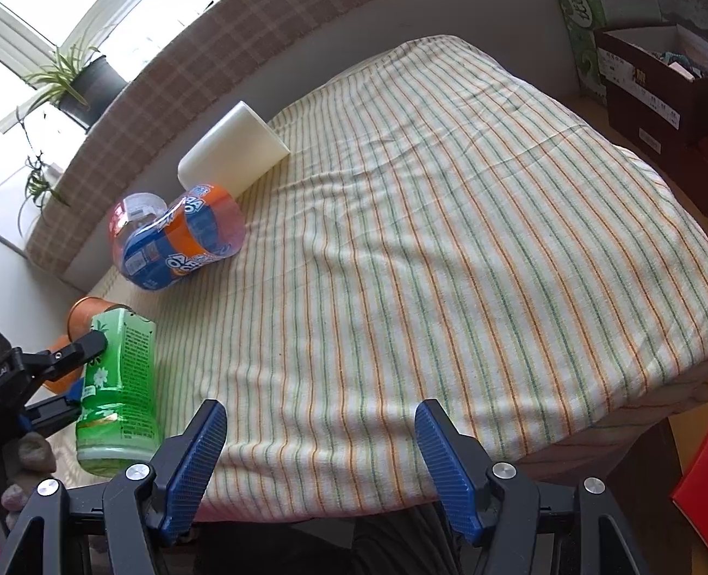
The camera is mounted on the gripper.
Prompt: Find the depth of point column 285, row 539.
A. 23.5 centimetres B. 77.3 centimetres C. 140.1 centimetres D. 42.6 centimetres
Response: D

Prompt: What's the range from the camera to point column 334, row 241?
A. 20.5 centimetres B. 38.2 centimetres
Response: A

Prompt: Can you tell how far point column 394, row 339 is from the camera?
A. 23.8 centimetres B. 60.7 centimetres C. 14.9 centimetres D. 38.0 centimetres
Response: C

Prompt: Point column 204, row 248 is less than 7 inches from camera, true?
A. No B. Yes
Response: A

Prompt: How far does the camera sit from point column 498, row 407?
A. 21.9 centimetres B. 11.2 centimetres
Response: B

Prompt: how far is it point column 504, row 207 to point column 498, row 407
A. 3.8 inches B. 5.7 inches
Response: A

